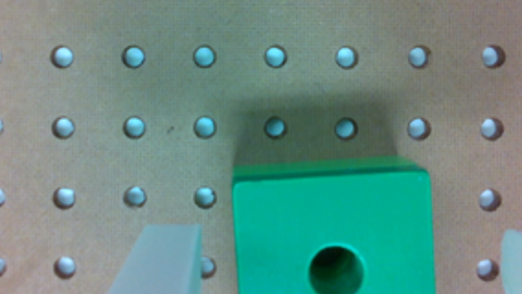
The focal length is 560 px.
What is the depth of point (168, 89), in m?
0.20
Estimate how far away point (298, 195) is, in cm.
17.0
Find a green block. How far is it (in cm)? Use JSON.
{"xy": [335, 239], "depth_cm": 17.1}
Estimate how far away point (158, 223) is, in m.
0.20
